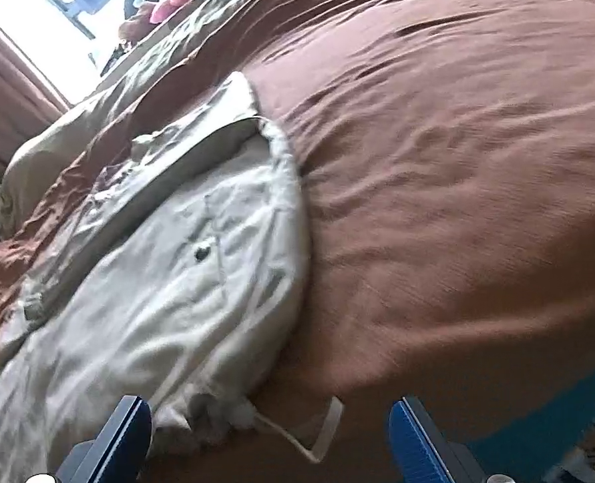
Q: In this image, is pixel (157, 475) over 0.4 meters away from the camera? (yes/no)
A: no
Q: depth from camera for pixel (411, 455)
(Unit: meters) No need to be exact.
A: I'd estimate 0.09 meters.
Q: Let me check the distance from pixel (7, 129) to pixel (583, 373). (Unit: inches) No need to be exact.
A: About 83 inches, straight-line.
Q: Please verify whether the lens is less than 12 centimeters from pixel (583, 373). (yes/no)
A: no
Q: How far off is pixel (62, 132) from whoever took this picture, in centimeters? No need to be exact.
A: About 121 centimeters.
